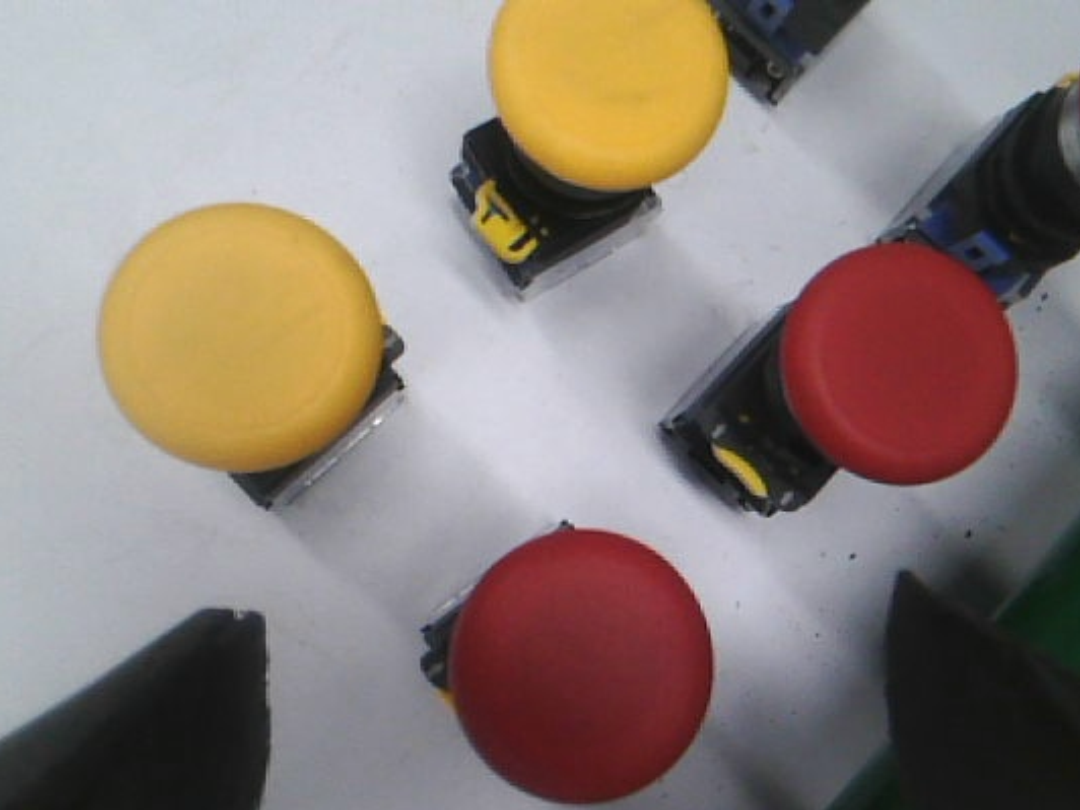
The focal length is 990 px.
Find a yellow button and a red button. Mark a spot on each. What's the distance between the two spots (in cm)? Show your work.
Yellow button: pixel (238, 335), depth ≈ 13.9 cm
Red button: pixel (581, 658), depth ≈ 14.2 cm
Offset in the image plane ≈ 6.6 cm
Depth offset = 14.2 − 13.9 = 0.3 cm
Total distance = √(offset in the image plane² + depth offset²) = √(6.6² + 0.3²) = 6.6 cm
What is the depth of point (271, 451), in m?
0.139
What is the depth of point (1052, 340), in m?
0.244
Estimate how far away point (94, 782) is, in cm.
7.5
